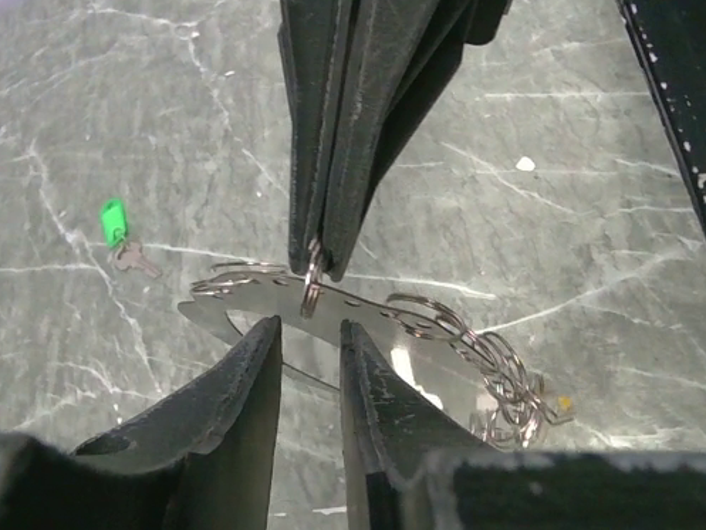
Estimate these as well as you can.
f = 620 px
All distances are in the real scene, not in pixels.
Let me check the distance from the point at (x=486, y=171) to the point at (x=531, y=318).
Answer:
0.095 metres.
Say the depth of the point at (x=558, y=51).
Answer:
0.372 metres.
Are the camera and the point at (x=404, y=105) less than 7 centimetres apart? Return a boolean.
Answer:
False
